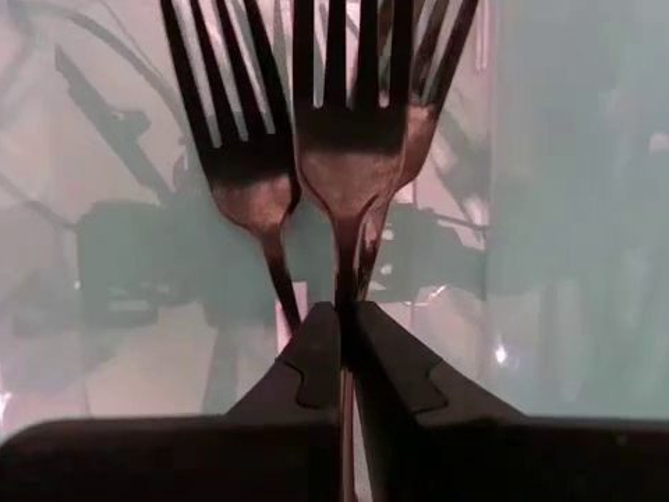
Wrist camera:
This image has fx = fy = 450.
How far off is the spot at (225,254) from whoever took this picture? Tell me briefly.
About 13.0 centimetres from the camera.

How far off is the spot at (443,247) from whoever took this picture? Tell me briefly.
About 14.2 centimetres from the camera.

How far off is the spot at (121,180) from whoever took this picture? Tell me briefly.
About 12.1 centimetres from the camera.

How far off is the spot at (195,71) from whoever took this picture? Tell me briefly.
About 11.5 centimetres from the camera.

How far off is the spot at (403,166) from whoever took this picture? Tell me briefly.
About 10.8 centimetres from the camera.

